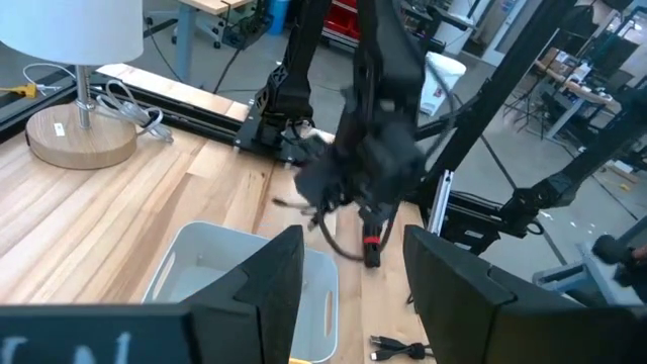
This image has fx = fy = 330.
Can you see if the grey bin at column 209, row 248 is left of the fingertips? Yes.
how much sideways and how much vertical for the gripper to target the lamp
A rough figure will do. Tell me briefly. Translate 30 cm left and 9 cm up.
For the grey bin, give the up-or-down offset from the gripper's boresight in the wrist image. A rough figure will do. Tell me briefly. Nudge it 16 cm down.
